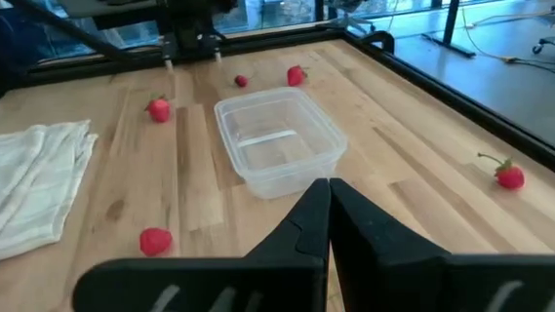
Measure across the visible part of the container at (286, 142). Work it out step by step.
Physical size ≈ 12.6 cm
Opposite edges: (229, 156), (332, 122)
Apparent size = √((332 − 229)² + (156 − 122)²) = 108 px
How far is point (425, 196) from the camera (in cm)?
34.0
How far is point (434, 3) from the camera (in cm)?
410.2
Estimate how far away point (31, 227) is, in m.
0.303
